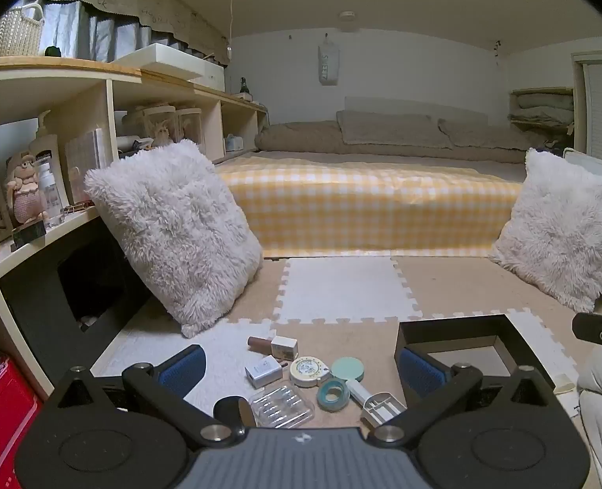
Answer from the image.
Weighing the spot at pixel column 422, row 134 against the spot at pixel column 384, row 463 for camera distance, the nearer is the spot at pixel column 384, row 463.
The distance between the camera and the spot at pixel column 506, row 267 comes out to 67.3 cm.
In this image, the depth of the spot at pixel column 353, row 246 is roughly 79.9 cm.
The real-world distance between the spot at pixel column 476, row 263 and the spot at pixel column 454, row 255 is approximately 7.3 cm.
